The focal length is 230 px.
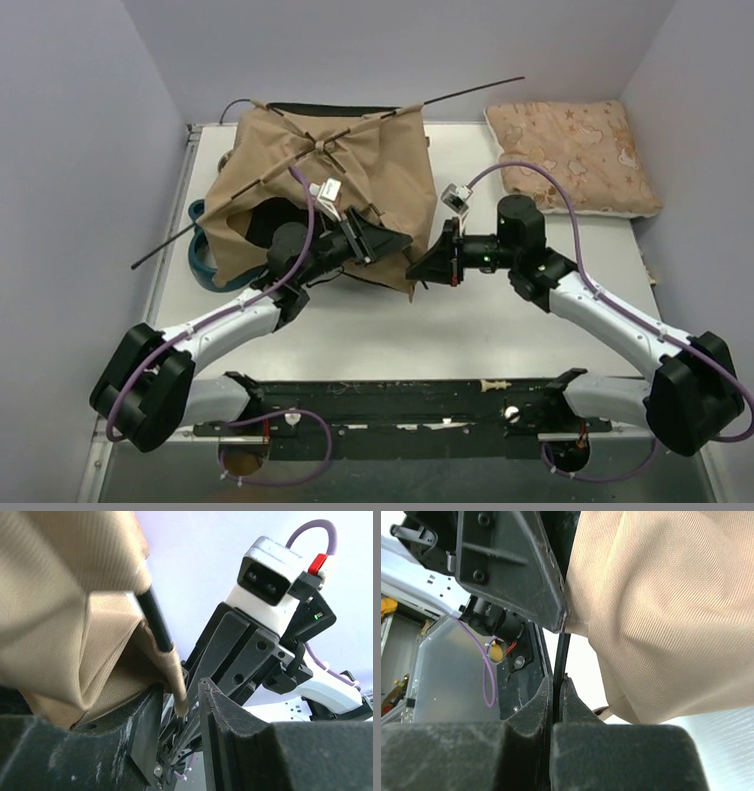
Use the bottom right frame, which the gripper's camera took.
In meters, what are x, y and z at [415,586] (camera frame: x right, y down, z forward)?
(-0.255, -0.108, 0.374)

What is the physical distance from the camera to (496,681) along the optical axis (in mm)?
529

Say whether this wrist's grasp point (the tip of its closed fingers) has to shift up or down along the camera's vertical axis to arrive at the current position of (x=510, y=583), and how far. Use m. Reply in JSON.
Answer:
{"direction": "up", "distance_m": 0.055}

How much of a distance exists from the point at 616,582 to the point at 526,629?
0.44 meters

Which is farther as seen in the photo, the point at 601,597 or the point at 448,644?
the point at 448,644

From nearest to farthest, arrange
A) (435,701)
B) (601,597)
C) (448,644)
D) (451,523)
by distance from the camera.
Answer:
(601,597) → (451,523) → (435,701) → (448,644)

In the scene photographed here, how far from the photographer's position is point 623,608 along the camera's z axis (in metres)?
0.10

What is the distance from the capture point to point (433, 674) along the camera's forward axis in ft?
2.42

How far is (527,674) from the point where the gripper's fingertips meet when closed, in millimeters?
341

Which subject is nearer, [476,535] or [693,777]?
[693,777]

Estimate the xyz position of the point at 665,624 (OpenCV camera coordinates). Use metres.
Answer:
(0.042, -0.012, 0.099)

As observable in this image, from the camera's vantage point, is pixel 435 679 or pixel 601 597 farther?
pixel 435 679

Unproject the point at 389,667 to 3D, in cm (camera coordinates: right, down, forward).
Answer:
(-185.6, 15.8, 233.4)

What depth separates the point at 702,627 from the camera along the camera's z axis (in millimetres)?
95

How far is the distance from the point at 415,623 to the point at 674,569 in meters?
3.18

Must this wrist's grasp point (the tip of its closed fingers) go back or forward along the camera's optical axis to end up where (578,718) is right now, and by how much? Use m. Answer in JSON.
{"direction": "back", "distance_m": 0.067}

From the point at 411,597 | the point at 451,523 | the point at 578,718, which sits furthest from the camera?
the point at 411,597

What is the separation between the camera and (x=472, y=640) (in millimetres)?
669

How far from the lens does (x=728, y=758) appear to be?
247 millimetres

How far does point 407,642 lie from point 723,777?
10.017 ft

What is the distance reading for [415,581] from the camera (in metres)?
0.37

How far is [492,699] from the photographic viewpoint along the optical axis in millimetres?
513

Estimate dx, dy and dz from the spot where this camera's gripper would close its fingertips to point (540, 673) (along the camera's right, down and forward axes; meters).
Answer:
(-0.052, 0.023, 0.311)

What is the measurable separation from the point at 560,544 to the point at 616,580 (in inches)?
2.40

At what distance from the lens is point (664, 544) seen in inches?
3.98

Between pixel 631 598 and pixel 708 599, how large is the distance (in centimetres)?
3.2

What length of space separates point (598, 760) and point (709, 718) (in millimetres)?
297
